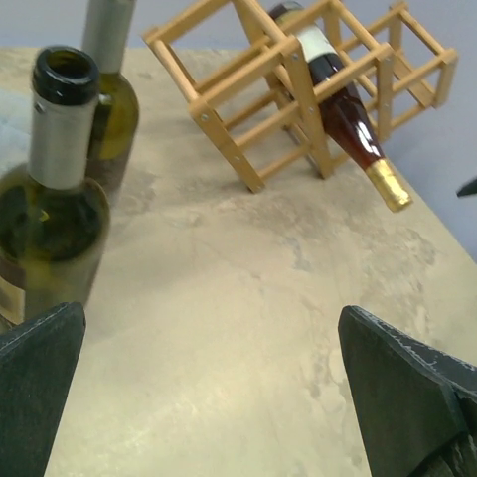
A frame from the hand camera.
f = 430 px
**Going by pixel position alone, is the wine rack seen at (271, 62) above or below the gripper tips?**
Above.

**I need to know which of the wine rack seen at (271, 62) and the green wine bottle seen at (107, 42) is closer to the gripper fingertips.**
The green wine bottle.

